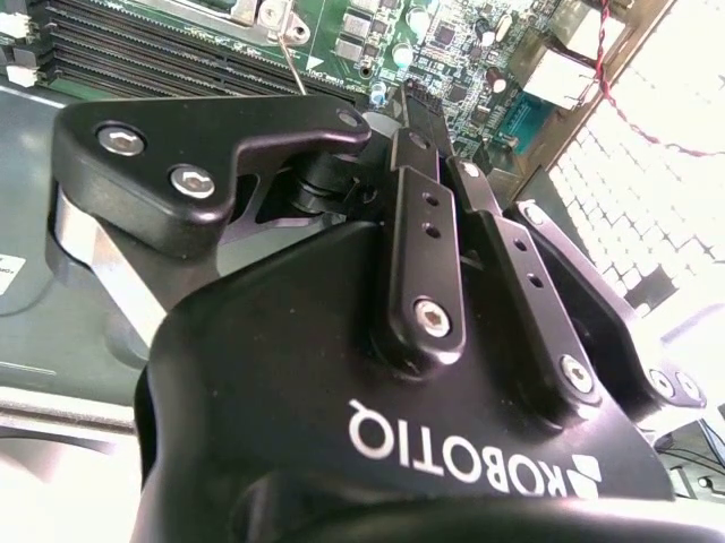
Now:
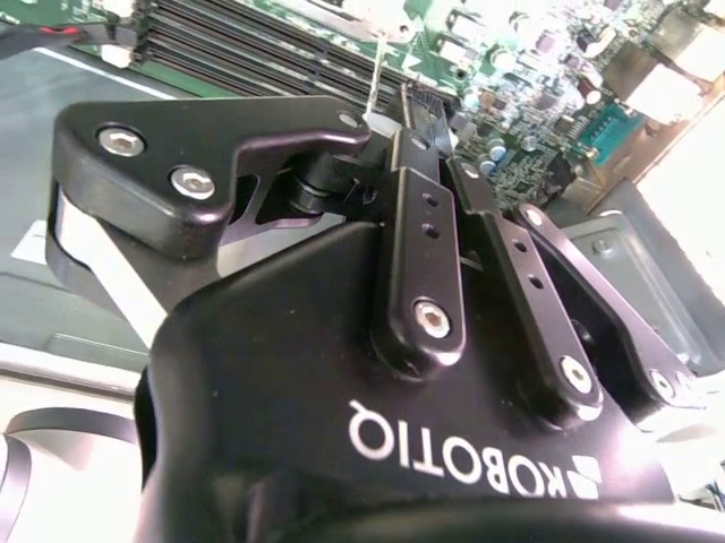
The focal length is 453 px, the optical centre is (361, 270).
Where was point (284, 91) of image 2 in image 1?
hidden
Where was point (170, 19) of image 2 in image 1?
[71, 37]
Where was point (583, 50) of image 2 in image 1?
[480, 39]
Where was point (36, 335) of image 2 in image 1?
out of view
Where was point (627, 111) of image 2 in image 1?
[538, 98]
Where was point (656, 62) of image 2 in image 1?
[547, 48]
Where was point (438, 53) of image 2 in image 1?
[338, 52]
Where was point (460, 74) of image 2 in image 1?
[365, 71]
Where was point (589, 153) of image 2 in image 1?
[511, 142]
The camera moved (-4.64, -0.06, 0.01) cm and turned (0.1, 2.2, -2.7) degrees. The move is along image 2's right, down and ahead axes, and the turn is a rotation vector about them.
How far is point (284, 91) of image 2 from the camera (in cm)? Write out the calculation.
Same point in image 1: hidden, so can't triangulate
Depth ≈ 20.5 cm
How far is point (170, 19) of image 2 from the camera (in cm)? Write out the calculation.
Same point in image 1: (71, 37)
Lens distortion: small
Without the rotation = (71, 37) rotated by (-0.1, -2.2, 2.7) degrees = (58, 18)
Parallax in x = 58 - 170 = -112 px
Pixels from centre = 58 - 361 = -303 px
Depth = (focal length · move right - pixels from centre · move ahead) / parallax = (453 · (-4.64) - (-303) · 0.01) / (-112) = (-2101.92 - (-3.03)) / (-112) = -2098.89 / (-112) = 18.7 cm
